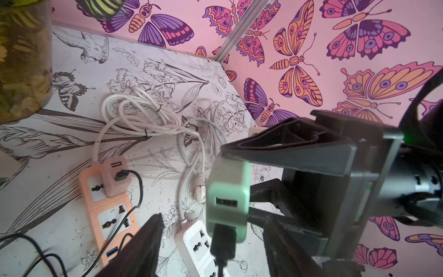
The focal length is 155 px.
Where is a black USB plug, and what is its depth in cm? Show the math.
Pixel: (222, 242)
Opposite edges: (210, 249), (235, 251)
Span in pixels = √((235 - 210)² + (251 - 249)²) = 25 px
True span ≈ 1.5 cm
Distance from the camera = focal length × true span / span in pixels = 155 × 1.5 / 25 = 9.3 cm
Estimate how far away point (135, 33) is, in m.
0.47
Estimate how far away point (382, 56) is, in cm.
43.3
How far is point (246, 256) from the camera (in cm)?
34.5
